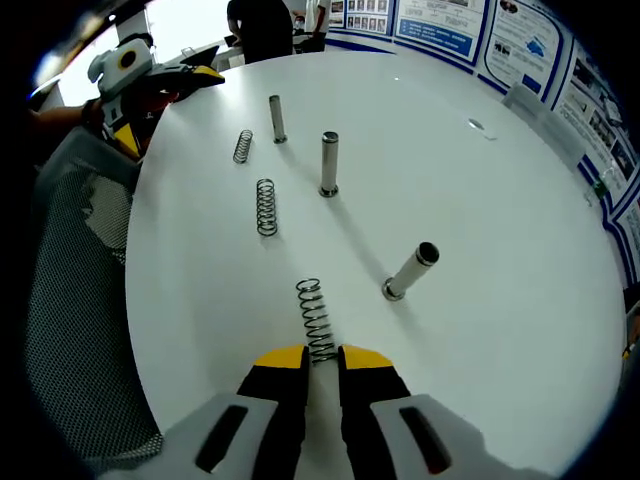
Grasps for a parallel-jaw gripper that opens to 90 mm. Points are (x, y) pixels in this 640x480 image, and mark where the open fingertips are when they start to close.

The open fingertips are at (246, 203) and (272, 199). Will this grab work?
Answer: Yes

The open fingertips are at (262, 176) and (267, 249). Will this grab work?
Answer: Yes

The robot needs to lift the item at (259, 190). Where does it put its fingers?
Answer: [[245, 211], [274, 206]]

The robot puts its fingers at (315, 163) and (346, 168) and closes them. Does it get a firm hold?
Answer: Yes

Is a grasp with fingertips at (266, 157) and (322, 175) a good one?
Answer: No

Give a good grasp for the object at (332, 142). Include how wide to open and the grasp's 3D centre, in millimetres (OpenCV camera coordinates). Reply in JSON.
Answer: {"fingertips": [[302, 156], [362, 180]], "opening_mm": 54, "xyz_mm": [6, -62, 156]}

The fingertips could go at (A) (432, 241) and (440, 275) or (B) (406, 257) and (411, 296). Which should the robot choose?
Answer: B

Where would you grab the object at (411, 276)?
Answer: [[388, 254], [428, 295]]

